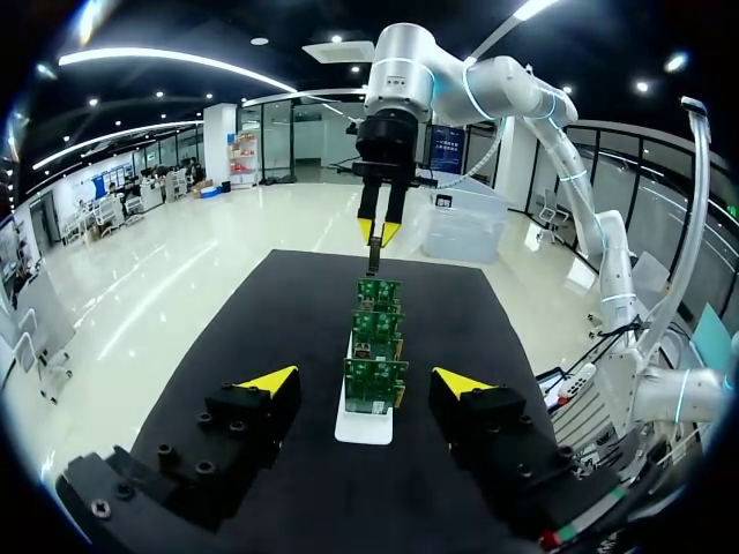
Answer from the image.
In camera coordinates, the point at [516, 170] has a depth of 14 feet.
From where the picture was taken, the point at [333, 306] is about 2 feet away.
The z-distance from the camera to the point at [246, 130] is 15 feet.
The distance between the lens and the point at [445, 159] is 15 feet.
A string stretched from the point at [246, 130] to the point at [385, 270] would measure 20 feet.
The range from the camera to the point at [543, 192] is 14 feet.
